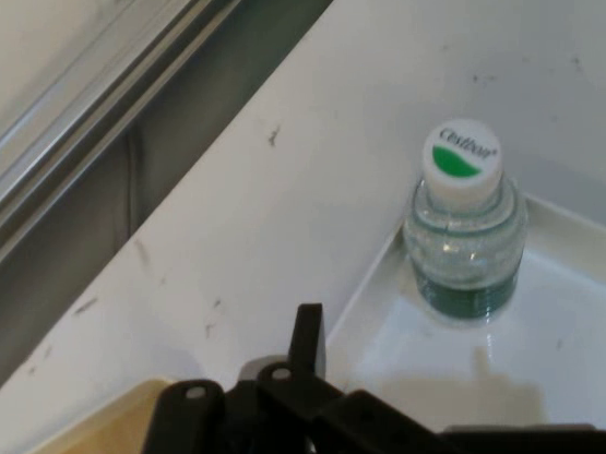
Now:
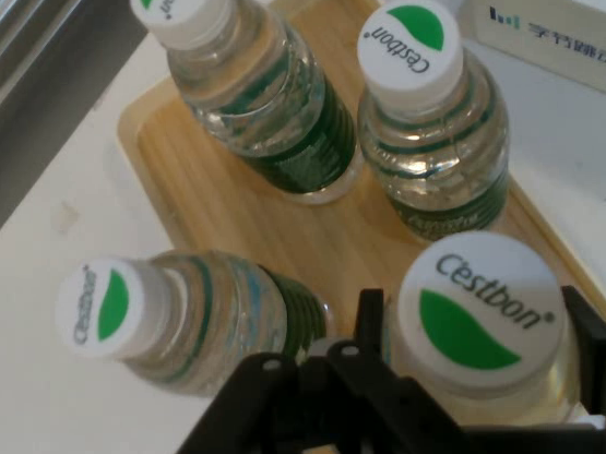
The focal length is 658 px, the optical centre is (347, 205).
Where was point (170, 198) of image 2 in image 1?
out of view
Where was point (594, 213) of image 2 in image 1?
out of view
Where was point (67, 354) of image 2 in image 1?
out of view
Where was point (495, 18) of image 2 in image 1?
out of view
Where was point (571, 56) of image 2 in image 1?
out of view
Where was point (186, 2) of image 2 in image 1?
out of view
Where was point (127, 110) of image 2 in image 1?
out of view
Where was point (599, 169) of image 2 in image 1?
out of view
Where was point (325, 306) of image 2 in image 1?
out of view
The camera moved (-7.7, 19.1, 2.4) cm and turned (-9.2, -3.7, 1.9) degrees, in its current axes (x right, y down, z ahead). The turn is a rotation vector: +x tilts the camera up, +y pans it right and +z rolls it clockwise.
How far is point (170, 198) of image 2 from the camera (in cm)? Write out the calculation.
Match in image 1: out of view, so can't triangulate
Depth ≈ 42.0 cm
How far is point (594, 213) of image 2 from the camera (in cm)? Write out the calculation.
Match in image 1: out of view, so can't triangulate
Depth ≈ 35.3 cm
